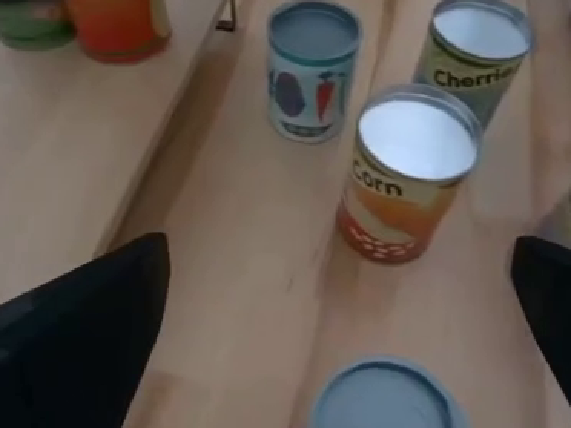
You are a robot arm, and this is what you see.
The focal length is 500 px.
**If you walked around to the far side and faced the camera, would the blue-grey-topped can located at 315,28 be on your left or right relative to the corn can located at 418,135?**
Right.

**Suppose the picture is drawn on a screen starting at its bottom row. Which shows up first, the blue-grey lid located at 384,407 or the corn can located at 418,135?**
The blue-grey lid.

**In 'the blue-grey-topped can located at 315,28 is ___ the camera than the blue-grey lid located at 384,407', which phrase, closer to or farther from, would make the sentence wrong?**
Closer to.

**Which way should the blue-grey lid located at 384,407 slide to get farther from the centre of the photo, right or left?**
Right.

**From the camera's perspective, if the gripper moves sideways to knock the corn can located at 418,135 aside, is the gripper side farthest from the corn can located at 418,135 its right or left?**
Left.

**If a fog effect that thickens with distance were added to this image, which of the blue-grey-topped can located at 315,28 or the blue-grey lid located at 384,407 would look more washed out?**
The blue-grey-topped can.

